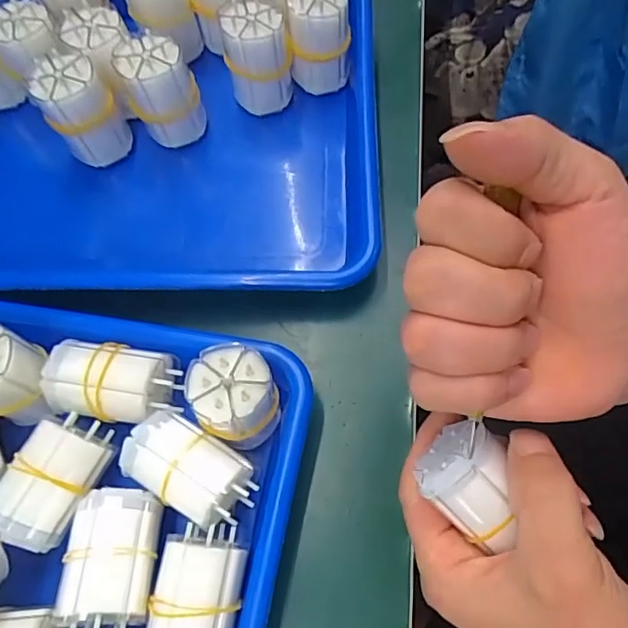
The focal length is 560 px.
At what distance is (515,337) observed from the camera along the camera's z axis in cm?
18.4

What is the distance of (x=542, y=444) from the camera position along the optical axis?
20.9cm

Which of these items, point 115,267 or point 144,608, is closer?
point 144,608

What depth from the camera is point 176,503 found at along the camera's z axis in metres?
0.27

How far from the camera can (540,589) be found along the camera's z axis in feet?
0.59

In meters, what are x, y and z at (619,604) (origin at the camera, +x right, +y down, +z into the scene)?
(0.109, 0.104, 0.178)

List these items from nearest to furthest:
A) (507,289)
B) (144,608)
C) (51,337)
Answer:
(507,289)
(144,608)
(51,337)

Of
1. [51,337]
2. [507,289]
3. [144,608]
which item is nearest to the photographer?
[507,289]

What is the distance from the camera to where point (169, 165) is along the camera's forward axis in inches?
15.80

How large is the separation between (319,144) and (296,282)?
0.400ft

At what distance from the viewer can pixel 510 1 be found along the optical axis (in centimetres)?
71.6

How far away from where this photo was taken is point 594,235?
181mm

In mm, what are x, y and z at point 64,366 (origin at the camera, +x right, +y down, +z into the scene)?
(-125, 29, 306)

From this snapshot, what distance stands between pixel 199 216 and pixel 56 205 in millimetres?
112

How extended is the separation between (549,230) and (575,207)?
0.45 inches

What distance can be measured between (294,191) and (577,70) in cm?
43.1

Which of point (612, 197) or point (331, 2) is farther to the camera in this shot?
point (331, 2)

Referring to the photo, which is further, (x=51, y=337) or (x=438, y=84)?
(x=438, y=84)

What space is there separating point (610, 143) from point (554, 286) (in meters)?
0.56

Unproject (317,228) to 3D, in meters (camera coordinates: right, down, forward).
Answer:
(0.006, -0.052, 0.361)

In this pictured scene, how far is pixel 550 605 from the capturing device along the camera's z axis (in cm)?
17.8

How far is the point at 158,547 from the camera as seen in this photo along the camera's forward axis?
0.28 m

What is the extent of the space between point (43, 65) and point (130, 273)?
0.13 meters
